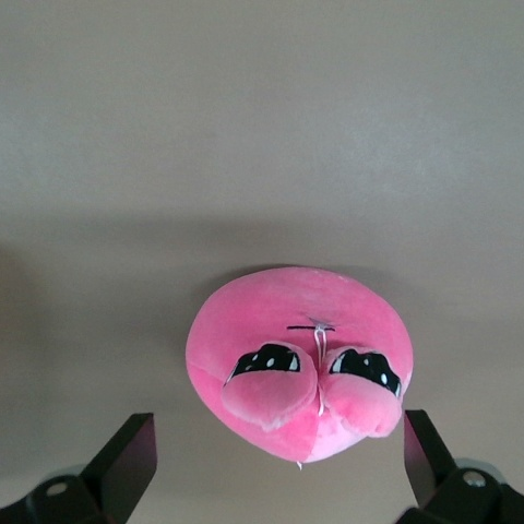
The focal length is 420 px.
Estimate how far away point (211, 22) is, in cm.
37.1
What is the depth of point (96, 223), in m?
0.404
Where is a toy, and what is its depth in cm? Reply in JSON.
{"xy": [299, 355], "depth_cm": 26.2}
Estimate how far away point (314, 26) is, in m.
0.372
